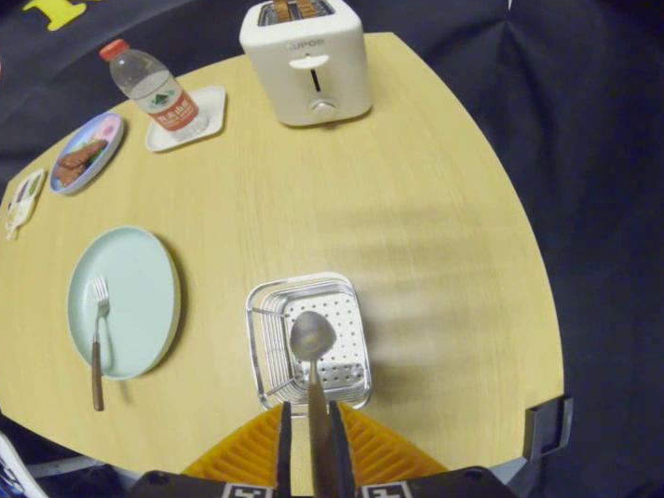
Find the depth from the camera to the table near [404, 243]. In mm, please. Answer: about 298 mm
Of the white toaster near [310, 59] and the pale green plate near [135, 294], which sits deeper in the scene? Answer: the pale green plate
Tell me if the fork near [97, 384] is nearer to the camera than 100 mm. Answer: no
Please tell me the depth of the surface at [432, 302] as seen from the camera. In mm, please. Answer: about 270 mm
